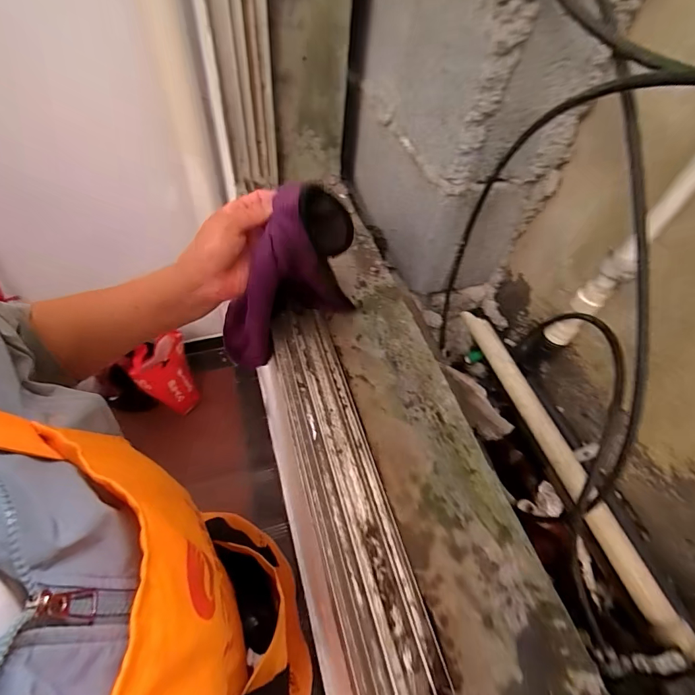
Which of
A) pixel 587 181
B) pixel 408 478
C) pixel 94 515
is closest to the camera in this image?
pixel 94 515

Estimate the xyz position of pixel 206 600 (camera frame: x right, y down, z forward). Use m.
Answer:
(-0.088, 0.158, 0.237)

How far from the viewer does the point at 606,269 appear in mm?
447

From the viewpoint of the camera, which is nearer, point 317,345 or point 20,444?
point 20,444

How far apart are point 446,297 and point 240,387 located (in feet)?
6.996

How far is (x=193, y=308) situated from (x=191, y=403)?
1812 millimetres

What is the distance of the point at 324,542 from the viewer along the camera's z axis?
354 millimetres

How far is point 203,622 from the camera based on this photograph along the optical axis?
0.225 meters

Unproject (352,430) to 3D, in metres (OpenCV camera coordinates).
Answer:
(0.006, 0.096, 0.437)

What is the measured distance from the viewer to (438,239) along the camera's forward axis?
1.827ft

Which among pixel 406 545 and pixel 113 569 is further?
pixel 406 545

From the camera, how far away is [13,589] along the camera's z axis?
6.46 inches

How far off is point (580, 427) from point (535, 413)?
0.300 feet

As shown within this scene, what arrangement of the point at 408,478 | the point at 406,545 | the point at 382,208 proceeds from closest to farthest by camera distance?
the point at 406,545 → the point at 408,478 → the point at 382,208

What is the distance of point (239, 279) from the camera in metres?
0.394

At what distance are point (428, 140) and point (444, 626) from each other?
0.560m

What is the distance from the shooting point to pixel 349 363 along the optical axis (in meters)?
0.503

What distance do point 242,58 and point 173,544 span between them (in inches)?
28.83

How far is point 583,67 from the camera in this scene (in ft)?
1.328

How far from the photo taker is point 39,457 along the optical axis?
21.0 centimetres

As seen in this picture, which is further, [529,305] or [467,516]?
[529,305]

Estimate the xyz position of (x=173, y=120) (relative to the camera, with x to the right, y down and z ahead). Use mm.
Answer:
(-609, -797, 1328)

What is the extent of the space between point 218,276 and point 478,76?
0.342m
